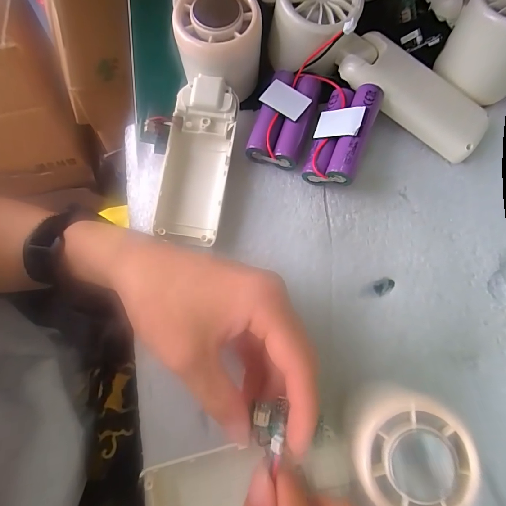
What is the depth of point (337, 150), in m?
0.207
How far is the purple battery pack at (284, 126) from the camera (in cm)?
23.0
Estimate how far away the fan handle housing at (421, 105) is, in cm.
22.8
